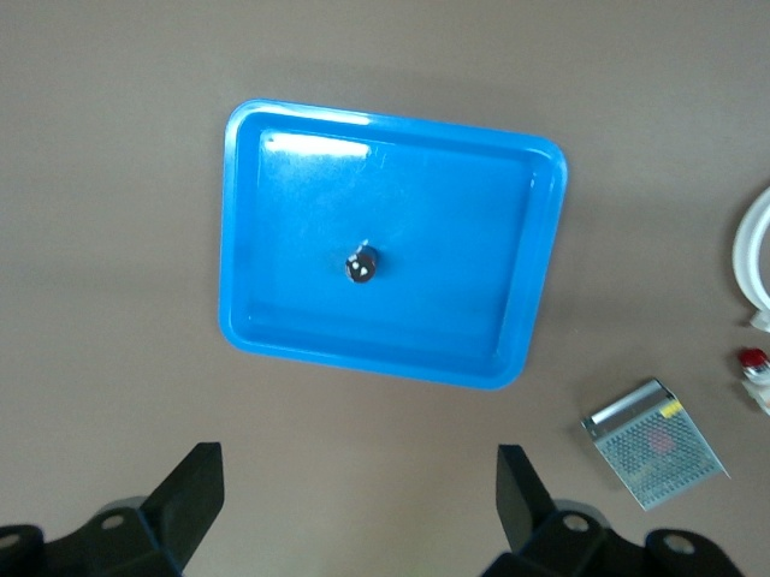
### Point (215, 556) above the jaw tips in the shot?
no

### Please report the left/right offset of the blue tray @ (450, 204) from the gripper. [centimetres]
right 7.4

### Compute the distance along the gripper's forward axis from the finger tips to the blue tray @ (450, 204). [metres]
0.335

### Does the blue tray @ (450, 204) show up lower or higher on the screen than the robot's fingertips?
higher

